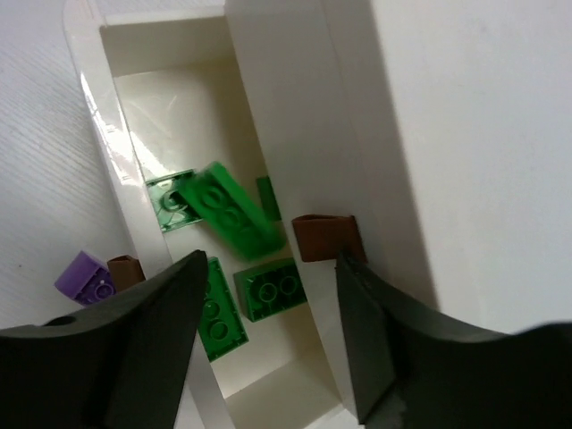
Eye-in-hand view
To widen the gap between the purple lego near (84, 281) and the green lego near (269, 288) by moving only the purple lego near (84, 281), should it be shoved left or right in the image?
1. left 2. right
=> 1.
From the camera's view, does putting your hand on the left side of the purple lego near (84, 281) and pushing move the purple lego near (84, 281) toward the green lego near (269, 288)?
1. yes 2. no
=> 1.
